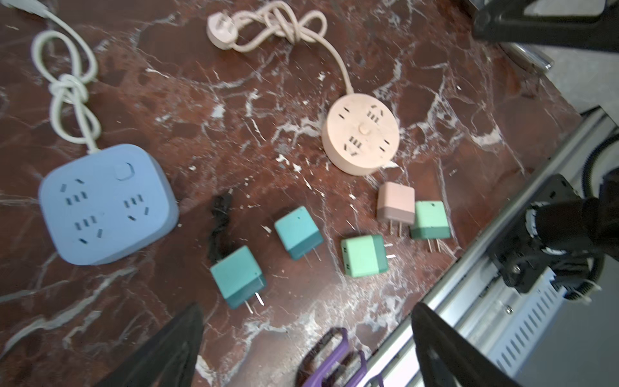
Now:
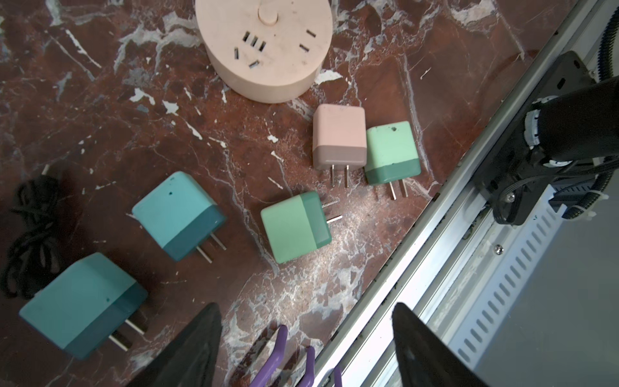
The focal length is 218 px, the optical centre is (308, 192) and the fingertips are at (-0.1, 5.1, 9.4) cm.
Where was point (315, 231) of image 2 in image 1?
[379, 261]
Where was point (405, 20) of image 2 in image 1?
[440, 138]
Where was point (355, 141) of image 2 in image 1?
[408, 208]
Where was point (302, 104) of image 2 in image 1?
[372, 178]
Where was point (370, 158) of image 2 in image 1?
[416, 220]
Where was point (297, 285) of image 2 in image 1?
[357, 300]
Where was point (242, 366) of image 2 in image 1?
[313, 352]
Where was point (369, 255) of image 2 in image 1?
[409, 291]
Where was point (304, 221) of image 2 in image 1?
[372, 252]
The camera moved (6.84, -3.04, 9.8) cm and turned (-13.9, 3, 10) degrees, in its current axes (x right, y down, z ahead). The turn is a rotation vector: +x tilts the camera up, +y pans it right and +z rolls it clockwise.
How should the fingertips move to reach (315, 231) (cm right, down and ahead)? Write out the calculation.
Match in image 1: (379, 261)
Lens distortion: small
With the camera's turn undone = (379, 261) rotated by (13.9, -3, -10) degrees = (370, 194)
Parallax in x = 370 − 315 = 55 px
Pixels from centre = 370 − 308 = 62 px
Depth = (focal length × move right − pixels from centre × move ahead) / parallax = (218 × 6.84 − 62 × 9.8) / 55 = (1491.12 − 607.6) / 55 = 883.52 / 55 = 16.1 cm
Right of the camera ≈ 0.6 cm
Down from the camera ≈ 2.7 cm
From the fingertips = (right, down, depth) − fingertips = (0.6, 2.7, 16.1) − (-0.1, 5.1, 9.4) = (0.7, -2.4, 6.7) cm
Between the fingers? no
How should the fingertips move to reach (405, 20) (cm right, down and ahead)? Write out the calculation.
Match in image 1: (440, 138)
Lens distortion: small, but non-square pixels can throw off triangulation
Depth by eye ≈ 21.8 cm
Right of the camera ≈ 9.7 cm
Down from the camera ≈ -16.2 cm
From the fingertips = (right, down, depth) − fingertips = (9.7, -16.2, 21.8) − (-0.1, 5.1, 9.4) = (9.8, -21.3, 12.4) cm
Between the fingers? no
